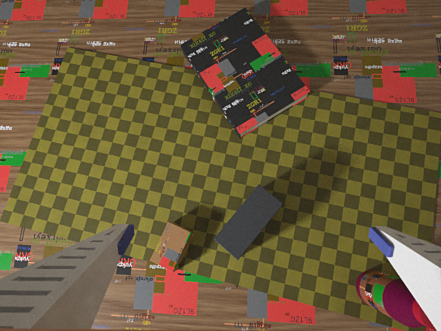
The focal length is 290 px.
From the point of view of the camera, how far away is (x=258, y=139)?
1.629 ft

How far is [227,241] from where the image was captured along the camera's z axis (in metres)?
0.40

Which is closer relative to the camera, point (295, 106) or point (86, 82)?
point (295, 106)

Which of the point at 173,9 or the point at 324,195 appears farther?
the point at 173,9

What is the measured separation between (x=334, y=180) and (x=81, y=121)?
452 millimetres

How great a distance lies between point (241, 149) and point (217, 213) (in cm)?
11.5

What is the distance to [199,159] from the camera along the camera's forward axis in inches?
19.57

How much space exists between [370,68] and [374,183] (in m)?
0.20

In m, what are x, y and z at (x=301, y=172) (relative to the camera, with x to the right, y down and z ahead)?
(0.132, 0.012, 0.478)

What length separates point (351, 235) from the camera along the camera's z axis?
0.45m

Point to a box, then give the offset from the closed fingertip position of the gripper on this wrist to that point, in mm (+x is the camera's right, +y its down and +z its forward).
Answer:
(248, 221), offset (26, 52, 288)

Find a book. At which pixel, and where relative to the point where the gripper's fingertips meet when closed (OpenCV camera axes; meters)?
[244, 72], offset (0.029, -0.186, 0.388)

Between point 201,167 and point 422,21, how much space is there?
18.64 inches

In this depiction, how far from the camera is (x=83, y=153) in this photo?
20.34 inches

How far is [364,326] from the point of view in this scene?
16.62 inches

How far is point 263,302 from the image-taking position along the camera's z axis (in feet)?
1.45

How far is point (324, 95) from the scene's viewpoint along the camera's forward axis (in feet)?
1.66

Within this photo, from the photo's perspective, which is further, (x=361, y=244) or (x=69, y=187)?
(x=69, y=187)

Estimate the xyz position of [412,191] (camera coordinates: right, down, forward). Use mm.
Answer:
(299, 40, 457)

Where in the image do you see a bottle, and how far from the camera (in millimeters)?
[392,298], 331 millimeters
